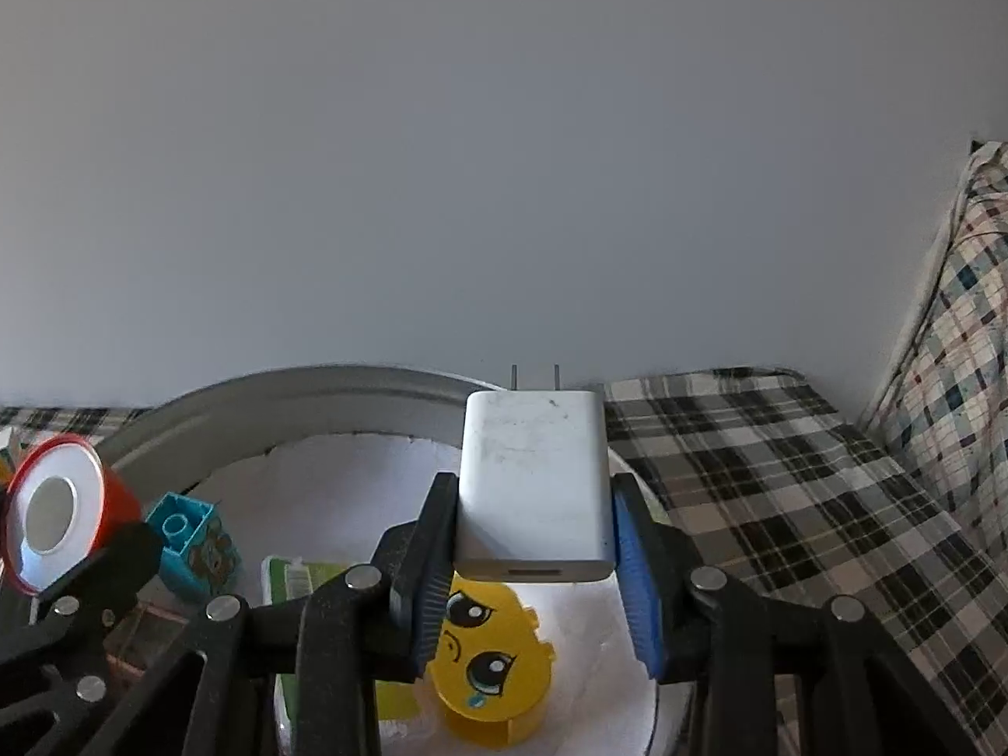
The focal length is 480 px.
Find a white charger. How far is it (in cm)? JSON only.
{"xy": [536, 499], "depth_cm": 10.2}
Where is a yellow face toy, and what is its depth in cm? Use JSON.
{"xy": [488, 671], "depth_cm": 12.6}
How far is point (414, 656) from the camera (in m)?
0.06
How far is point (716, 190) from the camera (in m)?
0.31
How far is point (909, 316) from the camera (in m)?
0.41
